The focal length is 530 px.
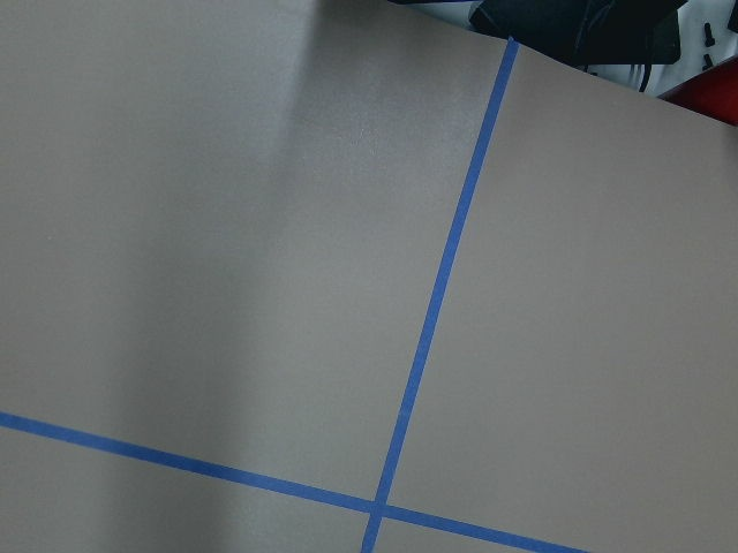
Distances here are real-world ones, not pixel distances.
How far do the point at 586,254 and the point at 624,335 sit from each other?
7.9 cm

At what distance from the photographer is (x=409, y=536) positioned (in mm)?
434

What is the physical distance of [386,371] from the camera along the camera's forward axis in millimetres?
434

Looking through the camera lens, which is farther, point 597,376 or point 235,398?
point 597,376

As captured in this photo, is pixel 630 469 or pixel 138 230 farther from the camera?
pixel 630 469

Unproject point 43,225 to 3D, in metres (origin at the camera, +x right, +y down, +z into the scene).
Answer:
(-0.246, -0.037, 0.400)

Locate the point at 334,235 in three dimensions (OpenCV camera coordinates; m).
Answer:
(-0.028, -0.032, 0.430)

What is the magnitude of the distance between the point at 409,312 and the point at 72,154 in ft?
0.947

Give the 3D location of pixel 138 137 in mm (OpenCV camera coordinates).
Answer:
(-178, -106, 411)

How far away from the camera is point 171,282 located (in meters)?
0.412

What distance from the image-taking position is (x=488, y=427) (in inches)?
17.49

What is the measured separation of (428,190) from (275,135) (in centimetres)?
13.2

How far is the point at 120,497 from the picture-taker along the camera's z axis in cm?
40.4

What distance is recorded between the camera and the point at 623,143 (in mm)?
464

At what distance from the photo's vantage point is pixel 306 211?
42.7 cm

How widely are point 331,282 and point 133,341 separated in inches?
6.24

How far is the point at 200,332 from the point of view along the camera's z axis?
1.359 ft

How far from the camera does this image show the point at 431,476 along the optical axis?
0.437 meters

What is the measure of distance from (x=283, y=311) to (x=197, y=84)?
19.1 centimetres

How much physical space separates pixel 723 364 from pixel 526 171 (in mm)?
250
